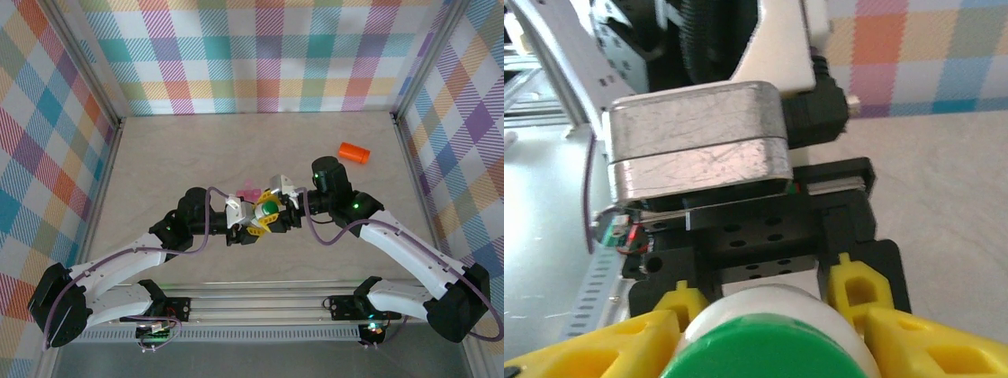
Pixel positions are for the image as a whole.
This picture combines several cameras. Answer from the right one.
lens-to-green cap seen at (x=769, y=374) distance: 5.8 cm.
